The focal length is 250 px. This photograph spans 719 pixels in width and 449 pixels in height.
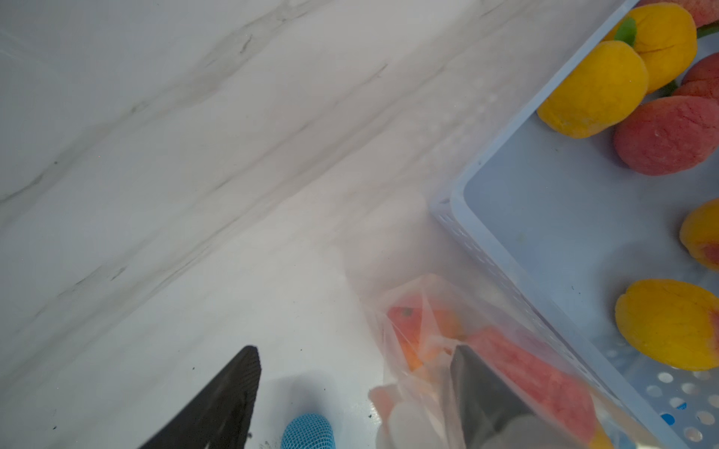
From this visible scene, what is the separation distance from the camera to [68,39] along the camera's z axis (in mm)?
230

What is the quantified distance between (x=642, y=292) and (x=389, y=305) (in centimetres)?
20.9

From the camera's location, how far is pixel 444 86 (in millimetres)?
239

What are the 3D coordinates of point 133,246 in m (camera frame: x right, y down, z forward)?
(-0.196, 0.023, 0.222)

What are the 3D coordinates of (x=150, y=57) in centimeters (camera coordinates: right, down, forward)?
(-18.9, -13.9, 23.1)

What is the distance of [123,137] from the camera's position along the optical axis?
0.227 meters

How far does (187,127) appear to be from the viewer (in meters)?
0.229

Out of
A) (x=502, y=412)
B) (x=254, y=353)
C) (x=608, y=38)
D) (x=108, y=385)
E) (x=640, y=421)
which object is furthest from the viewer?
(x=108, y=385)

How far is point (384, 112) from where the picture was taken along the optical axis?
9.29 inches

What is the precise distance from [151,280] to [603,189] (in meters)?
0.416

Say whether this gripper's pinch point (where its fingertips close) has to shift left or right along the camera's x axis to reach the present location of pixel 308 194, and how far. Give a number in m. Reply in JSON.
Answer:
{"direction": "left", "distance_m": 0.043}

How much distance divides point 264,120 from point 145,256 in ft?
0.505

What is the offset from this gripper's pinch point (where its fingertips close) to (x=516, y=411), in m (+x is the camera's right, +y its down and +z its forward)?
(0.041, -0.004, -0.031)

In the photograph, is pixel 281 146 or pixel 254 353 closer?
pixel 254 353

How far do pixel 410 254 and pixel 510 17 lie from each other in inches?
9.38

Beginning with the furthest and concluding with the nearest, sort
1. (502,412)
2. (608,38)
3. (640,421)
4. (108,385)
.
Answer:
(108,385), (608,38), (640,421), (502,412)

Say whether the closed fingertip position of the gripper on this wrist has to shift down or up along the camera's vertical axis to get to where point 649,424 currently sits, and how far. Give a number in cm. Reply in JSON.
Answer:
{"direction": "down", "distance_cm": 6.0}

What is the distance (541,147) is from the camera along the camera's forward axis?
23.3cm

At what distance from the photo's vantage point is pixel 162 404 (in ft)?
0.708

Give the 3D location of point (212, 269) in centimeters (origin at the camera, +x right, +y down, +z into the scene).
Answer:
(-12.7, 4.2, 22.3)

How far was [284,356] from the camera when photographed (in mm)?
221

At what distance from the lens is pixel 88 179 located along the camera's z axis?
22.4 centimetres

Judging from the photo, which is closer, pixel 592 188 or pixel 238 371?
pixel 238 371

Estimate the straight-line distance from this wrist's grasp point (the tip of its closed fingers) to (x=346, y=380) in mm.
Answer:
152

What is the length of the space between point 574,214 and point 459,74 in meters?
0.163

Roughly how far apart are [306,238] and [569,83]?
0.236 m
